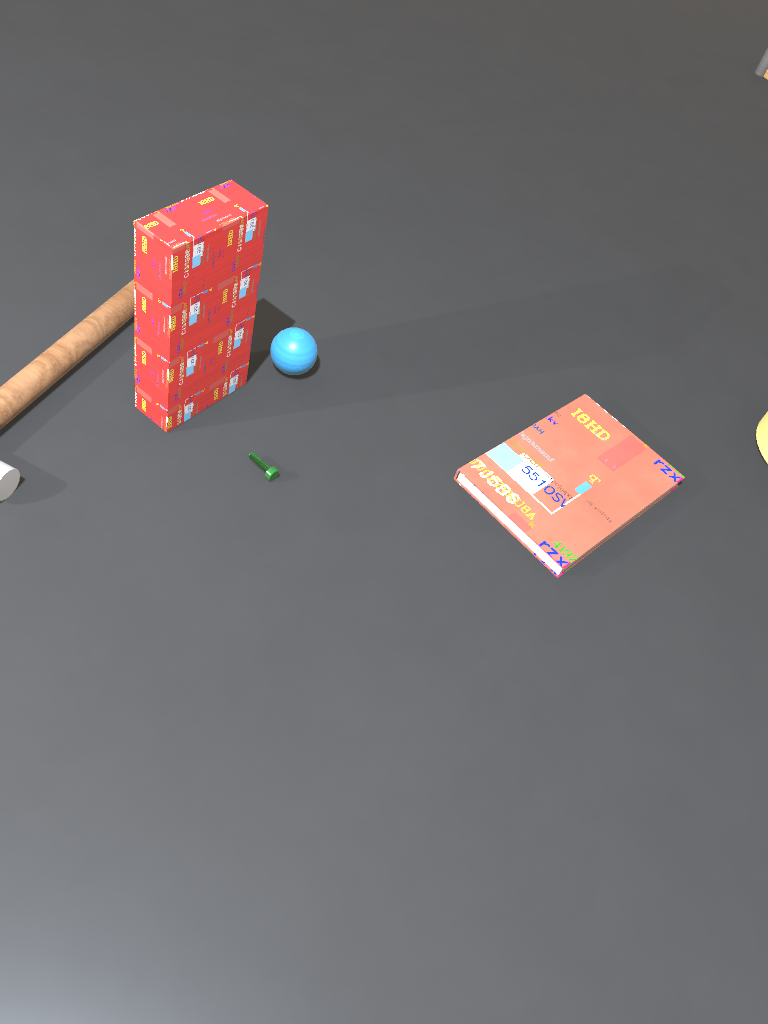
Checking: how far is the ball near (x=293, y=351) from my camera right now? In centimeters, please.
78.8
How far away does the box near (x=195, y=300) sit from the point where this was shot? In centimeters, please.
66.1
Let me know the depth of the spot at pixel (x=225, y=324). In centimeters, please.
71.3
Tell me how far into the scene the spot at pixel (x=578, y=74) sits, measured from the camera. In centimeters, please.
136.5
